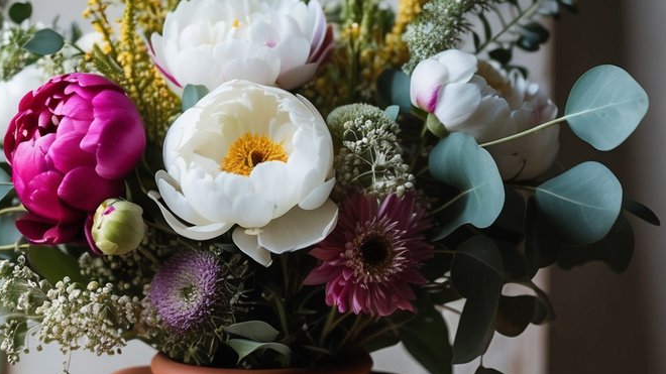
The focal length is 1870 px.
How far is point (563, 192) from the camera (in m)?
1.147
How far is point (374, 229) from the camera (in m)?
1.105
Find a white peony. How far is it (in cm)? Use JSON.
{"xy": [248, 169], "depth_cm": 111.5}
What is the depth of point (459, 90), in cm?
112.2
